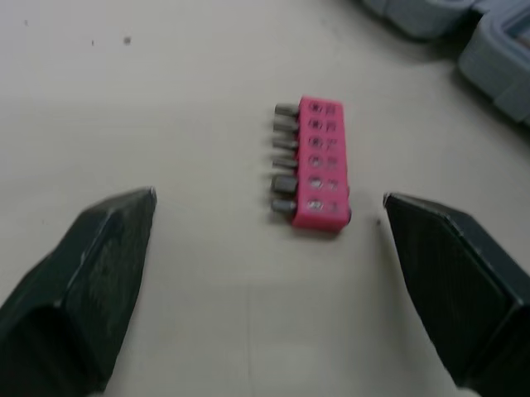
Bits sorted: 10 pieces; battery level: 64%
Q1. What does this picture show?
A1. A pink holder with a row of metal bits lies on a pale surface between two dark gripper fingers.

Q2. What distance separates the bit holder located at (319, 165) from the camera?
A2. Somewhere near 11.7 cm.

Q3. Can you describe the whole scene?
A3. A pink block holding several metal bits rests on a light, smooth surface. Two dark gripper fingers reach in from the lower left and lower right. Part of a grey object is visible in the top right corner.

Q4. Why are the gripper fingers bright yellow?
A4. The gripper fingers aren't yellow; they are dark, close to black.

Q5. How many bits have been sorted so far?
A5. 10 pieces have been sorted.

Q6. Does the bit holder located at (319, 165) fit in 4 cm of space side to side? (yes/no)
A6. Yes.

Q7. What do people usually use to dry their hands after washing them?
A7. A towel

